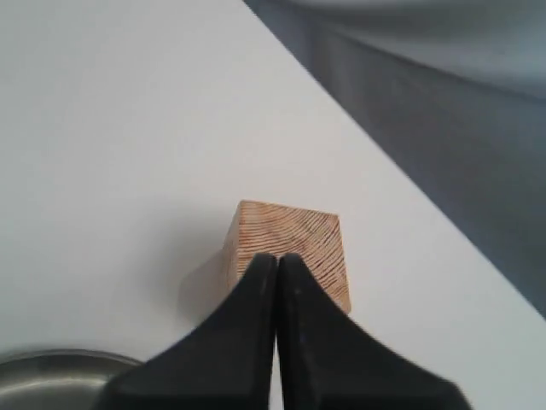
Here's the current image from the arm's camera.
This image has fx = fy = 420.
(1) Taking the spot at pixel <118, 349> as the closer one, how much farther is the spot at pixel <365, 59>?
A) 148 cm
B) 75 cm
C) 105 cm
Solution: B
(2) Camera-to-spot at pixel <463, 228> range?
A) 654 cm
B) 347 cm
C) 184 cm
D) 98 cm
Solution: D
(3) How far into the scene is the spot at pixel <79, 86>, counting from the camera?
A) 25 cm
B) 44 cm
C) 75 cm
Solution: B
